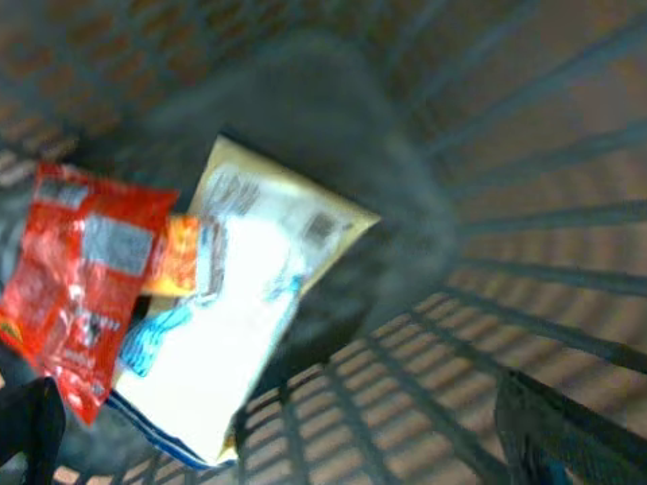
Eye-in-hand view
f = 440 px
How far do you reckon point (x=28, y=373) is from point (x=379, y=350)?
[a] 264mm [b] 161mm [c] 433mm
a
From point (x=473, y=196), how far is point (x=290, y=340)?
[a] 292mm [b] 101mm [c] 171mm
c
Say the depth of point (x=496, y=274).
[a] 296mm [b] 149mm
a
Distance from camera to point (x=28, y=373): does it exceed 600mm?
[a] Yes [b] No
b
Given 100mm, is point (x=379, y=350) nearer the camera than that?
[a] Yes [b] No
b
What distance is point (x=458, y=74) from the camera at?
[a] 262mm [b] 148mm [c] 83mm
a
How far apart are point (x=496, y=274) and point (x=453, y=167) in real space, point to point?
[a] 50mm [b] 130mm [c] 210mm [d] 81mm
d
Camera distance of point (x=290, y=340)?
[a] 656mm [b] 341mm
b
